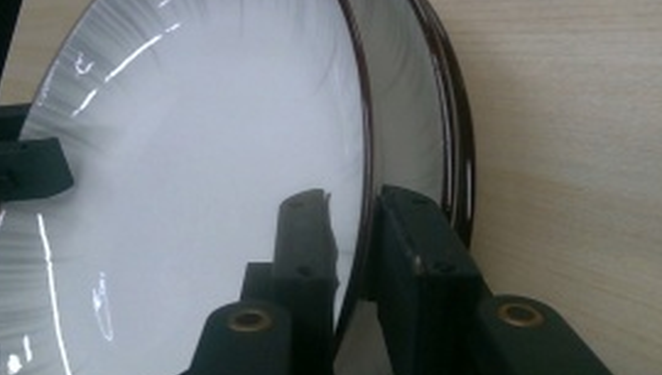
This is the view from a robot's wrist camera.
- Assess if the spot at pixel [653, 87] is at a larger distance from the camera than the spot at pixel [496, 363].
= Yes.
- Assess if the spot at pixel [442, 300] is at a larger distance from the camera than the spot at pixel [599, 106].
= No.
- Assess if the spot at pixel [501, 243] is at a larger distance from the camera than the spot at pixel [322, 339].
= Yes.
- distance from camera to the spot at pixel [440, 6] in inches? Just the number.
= 6.6
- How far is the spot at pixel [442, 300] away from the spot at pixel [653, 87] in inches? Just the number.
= 3.5
